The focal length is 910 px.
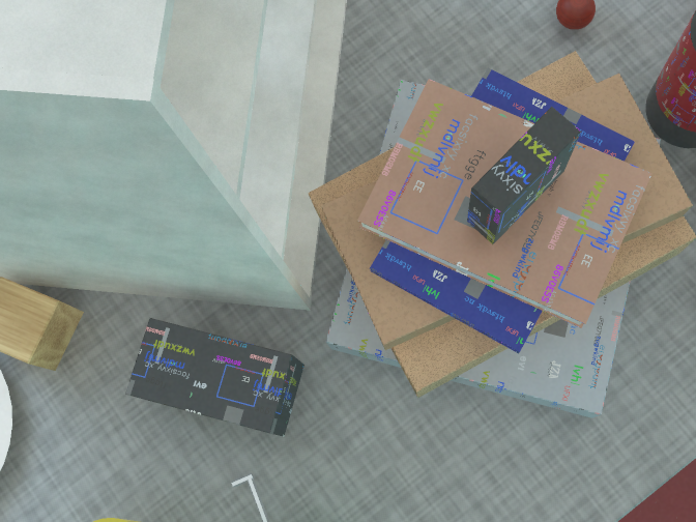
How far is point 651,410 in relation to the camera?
766 mm

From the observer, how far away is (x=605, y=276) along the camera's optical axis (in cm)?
63.1

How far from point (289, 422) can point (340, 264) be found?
0.147 m

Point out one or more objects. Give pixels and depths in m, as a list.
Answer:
- ball [575,12]: 0.820 m
- book [540,243]: 0.641 m

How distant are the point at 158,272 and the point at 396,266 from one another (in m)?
0.189

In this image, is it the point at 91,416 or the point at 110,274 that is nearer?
the point at 110,274

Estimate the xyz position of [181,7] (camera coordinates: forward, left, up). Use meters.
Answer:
(0.538, 0.098, 0.149)

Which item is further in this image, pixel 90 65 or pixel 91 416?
pixel 91 416

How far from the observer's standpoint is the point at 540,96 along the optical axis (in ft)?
2.252

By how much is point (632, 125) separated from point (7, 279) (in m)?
0.553

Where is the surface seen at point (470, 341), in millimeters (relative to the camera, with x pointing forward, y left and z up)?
(690, -94, -61)

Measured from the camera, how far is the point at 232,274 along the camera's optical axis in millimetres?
690

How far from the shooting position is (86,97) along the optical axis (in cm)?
36.1

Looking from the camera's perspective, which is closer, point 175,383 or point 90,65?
point 90,65

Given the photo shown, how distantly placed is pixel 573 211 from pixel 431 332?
0.466 feet

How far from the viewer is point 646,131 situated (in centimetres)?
68.2

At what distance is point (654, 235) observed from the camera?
0.695 metres

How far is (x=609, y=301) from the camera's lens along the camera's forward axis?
74.4 centimetres
